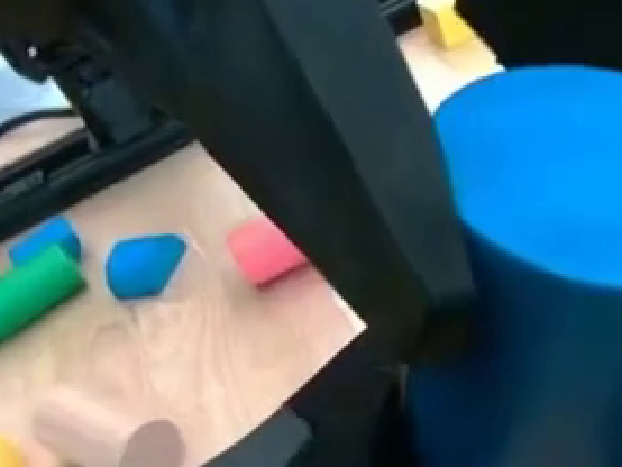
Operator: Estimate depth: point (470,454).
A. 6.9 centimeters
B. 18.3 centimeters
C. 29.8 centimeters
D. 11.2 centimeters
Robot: A. 6.9 centimeters
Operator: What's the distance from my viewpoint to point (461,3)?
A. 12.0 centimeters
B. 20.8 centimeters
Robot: A. 12.0 centimeters
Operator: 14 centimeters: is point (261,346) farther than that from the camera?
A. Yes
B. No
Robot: A. Yes
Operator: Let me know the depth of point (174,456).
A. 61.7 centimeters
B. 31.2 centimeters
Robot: B. 31.2 centimeters
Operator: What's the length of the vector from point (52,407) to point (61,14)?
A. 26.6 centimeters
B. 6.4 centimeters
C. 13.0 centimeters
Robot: A. 26.6 centimeters
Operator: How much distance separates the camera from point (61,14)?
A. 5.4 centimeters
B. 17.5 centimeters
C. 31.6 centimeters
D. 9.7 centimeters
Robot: D. 9.7 centimeters
